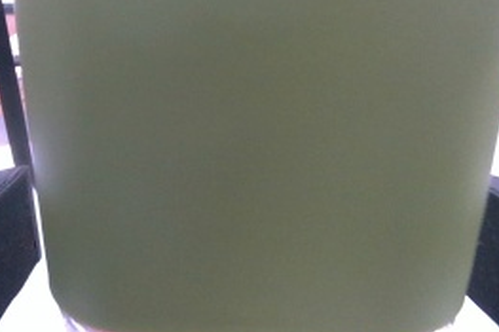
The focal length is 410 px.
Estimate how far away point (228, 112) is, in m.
0.036
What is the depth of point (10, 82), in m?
0.300
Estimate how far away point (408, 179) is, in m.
0.042
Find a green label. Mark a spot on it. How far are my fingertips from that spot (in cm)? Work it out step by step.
Where the fingertips would meet: pixel (229, 179), depth ≈ 11.4 cm
Green label: pixel (266, 131), depth ≈ 3.7 cm
Forward = object depth − fingertip depth = 3.7 − 11.4 = -7.7 cm
Right of the fingertips ≈ -0.3 cm
Down from the fingertips ≈ -0.9 cm
Total distance = √(forward² + right² + down²) = √((-7.7)² + (-0.3)² + (-0.9)²) = 7.8 cm
